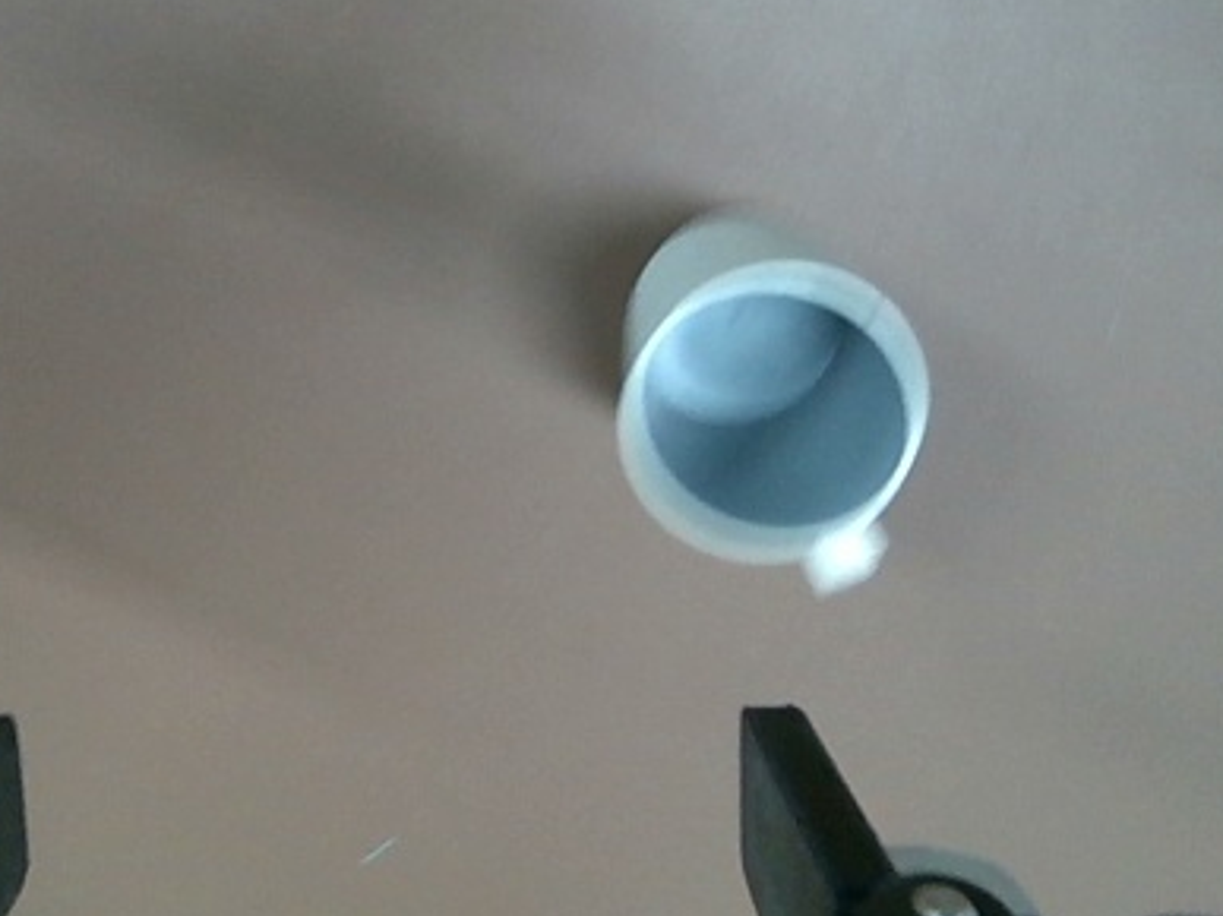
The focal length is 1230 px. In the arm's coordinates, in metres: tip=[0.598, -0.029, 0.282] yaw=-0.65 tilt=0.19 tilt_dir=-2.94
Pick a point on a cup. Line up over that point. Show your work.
Cup: at (778, 374)
Going straight down, the gripper lands at: (527, 250)
Error right in the picture ≈ 0.087 m
Error up in the picture ≈ -0.040 m
Picture right, in the arm's axes = (cos(yaw), sin(yaw)) = (cos(-0.65), sin(-0.65)) = (0.796, -0.605)
Picture up, in the arm's axes = (-sin(yaw), cos(yaw)) = (0.605, 0.796)
Move = error right * picture right + error up * picture up = 0.087 * (0.796, -0.605) + (-0.040) * (0.605, 0.796) = (0.045, -0.084) m
New position = tip + move = (0.598, -0.029) + (0.045, -0.084) = (0.643, -0.113) m
Length of the move = sqrt(0.045^2 + (-0.084)^2) = 0.095 m
Lined up before the move (within 0.02 m)? 0.095 >= 0.02, so no
